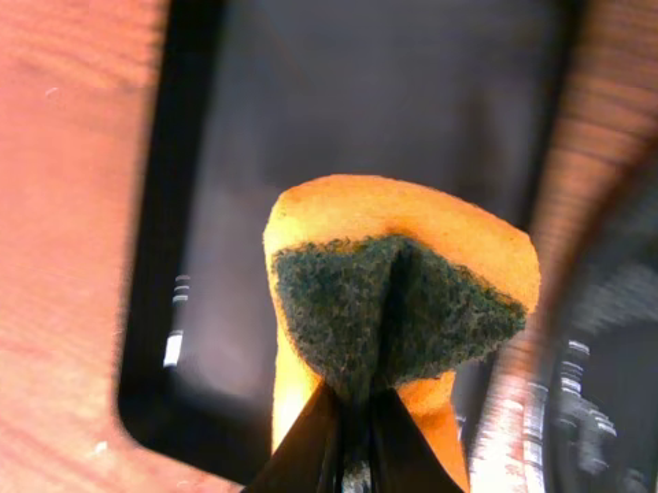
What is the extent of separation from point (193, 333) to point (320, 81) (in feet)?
0.532

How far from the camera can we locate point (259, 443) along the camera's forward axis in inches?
10.25

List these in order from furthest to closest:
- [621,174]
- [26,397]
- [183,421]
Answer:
[26,397]
[183,421]
[621,174]

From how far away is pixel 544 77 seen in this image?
0.652 feet

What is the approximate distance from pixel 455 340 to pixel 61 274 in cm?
28.8

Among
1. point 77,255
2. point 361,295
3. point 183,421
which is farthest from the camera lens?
point 77,255

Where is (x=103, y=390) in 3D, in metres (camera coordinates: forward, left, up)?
(0.299, 0.147, -0.095)

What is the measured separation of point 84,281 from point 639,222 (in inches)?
12.38

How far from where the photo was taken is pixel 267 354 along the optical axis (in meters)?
0.258

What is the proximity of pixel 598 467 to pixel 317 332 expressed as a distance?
197mm

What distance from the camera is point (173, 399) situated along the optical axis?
0.906ft

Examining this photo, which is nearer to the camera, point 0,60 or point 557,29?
point 557,29

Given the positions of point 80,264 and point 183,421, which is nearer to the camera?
point 183,421

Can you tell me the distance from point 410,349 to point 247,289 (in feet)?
0.569

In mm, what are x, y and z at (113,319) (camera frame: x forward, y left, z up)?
(291, 137, -47)

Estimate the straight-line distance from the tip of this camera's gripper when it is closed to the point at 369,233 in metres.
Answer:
0.037

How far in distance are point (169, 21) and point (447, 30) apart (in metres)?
0.134

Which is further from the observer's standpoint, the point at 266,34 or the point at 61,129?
the point at 61,129

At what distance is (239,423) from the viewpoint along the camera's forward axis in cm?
26.8

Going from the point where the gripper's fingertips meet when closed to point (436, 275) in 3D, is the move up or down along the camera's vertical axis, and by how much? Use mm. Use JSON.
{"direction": "up", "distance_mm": 28}

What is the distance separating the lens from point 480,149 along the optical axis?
0.211 m

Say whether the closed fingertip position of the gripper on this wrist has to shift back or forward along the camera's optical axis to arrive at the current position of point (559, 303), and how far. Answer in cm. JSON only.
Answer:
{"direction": "forward", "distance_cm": 10.7}

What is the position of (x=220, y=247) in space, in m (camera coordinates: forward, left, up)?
(0.259, 0.062, 0.000)

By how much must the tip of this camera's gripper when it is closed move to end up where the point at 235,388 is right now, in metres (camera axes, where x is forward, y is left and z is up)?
(0.172, 0.060, -0.050)

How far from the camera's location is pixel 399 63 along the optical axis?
0.716 feet

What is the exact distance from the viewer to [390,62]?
220 mm

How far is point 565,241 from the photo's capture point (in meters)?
0.203
